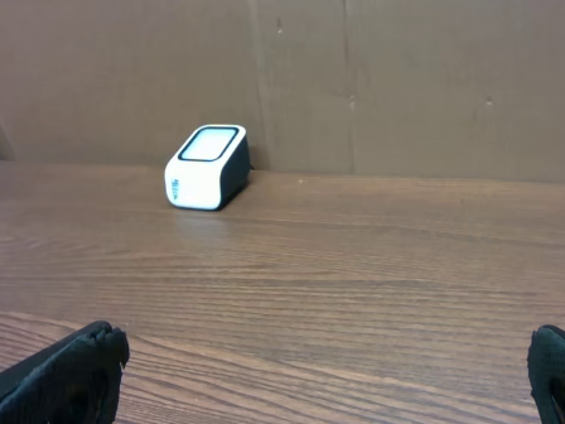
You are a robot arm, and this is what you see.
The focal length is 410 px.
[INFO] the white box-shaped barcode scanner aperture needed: 11.9 centimeters
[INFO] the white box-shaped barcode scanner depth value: 55.3 centimeters
